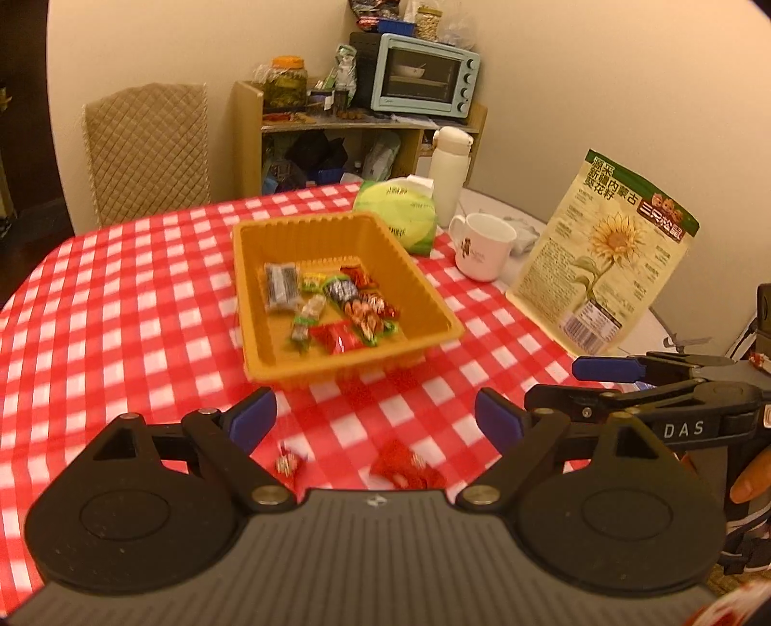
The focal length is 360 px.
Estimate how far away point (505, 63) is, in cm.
108.6
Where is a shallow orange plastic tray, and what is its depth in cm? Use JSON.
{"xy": [314, 242], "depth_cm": 51.6}
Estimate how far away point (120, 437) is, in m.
0.072
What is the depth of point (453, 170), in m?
0.601
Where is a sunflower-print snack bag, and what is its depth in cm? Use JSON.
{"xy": [617, 238], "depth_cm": 39.9}
